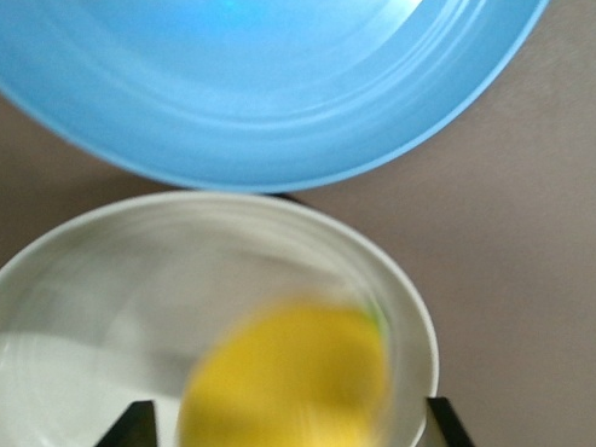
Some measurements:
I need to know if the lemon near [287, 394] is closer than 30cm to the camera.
Yep

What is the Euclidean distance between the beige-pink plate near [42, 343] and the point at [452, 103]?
Approximately 18.7cm

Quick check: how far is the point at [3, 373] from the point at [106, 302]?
Approximately 4.8cm

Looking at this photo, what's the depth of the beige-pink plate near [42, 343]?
Approximately 19.5cm

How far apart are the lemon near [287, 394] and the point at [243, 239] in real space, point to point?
Approximately 6.7cm

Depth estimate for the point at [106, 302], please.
Approximately 19.7cm

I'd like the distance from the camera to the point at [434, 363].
Approximately 19.5cm

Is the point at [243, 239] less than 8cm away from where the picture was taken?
Nope

